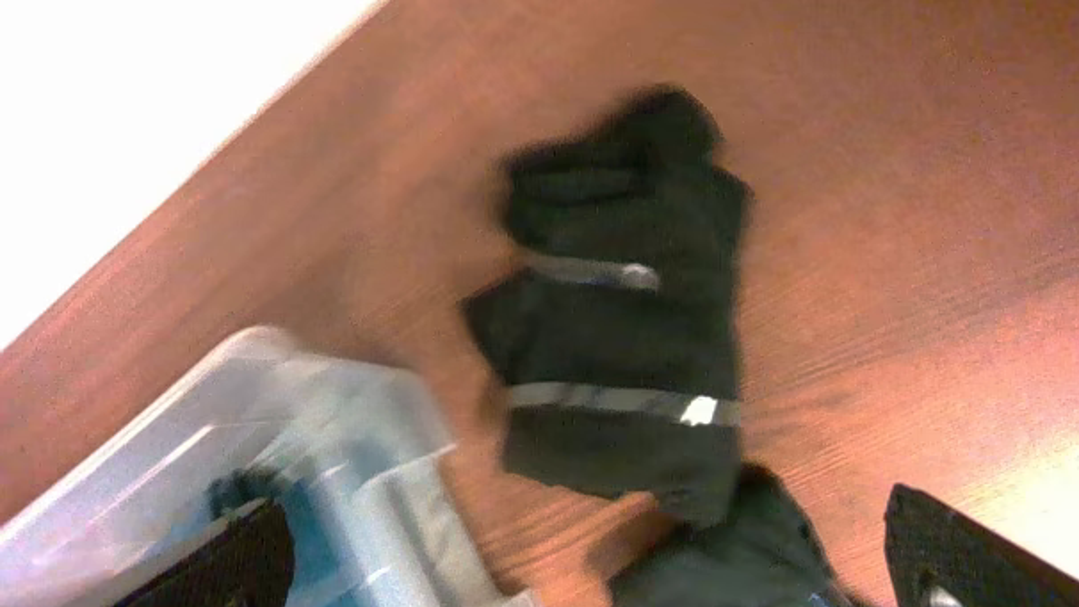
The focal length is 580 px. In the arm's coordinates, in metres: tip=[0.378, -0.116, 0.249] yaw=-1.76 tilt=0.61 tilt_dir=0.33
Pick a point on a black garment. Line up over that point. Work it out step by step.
Black garment: at (624, 198)
Going straight down, the gripper lands at: (702, 426)
Offset right in the picture ≈ -0.038 m
Offset up in the picture ≈ 0.118 m
Picture right, in the arm's axes = (cos(yaw), sin(yaw)) = (cos(-1.76), sin(-1.76)) = (-0.188, -0.982)
Picture up, in the arm's axes = (-sin(yaw), cos(yaw)) = (0.982, -0.188)
Move = offset right · picture right + offset up · picture up = -0.038 · (-0.188, -0.982) + 0.118 · (0.982, -0.188) = (0.123, 0.015) m
Goal = tip + move = (0.378, -0.116) + (0.123, 0.015) = (0.501, -0.101) m
Length of the move = √(0.123² + 0.015²) = 0.124 m
Lined up before the move (within 0.02 m)? 0.124 ≥ 0.02, so no
